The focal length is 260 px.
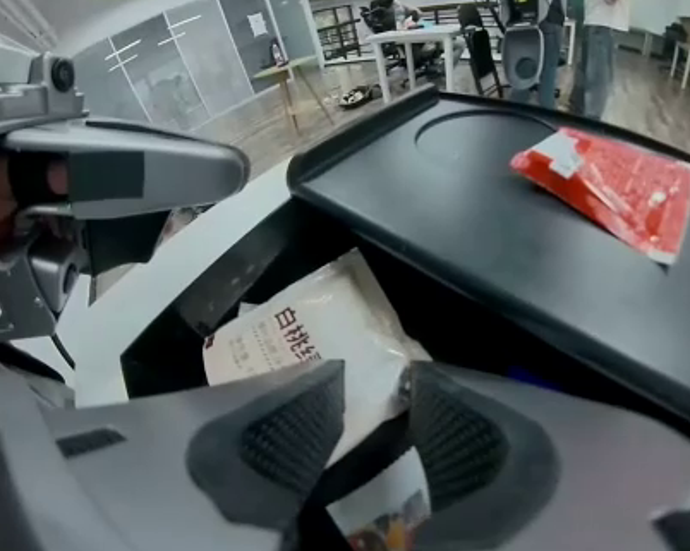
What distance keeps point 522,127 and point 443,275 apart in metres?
0.113

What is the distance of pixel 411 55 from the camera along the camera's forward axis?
82.20 inches

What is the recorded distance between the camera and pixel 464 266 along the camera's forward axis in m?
0.073

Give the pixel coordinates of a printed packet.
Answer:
[381,515]

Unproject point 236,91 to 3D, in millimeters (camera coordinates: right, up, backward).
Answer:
(-2213, 3418, -4109)

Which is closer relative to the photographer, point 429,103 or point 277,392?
point 277,392

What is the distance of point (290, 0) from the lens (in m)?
3.457

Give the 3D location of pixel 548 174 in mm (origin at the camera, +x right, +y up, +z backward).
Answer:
(75, 36, -74)

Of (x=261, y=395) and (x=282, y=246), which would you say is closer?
(x=261, y=395)

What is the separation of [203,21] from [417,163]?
594.1cm

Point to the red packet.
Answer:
[610,189]

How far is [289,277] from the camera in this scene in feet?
0.518

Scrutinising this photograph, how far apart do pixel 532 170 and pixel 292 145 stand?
2.611 metres

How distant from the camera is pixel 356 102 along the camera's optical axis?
2.519 meters

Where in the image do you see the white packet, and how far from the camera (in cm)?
[289,340], 13.6 cm

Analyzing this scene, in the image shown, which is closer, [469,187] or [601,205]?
[601,205]

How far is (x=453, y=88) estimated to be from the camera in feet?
5.503

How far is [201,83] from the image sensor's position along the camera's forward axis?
12.105ft

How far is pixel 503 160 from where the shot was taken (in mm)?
98

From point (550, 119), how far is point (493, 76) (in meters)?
2.589
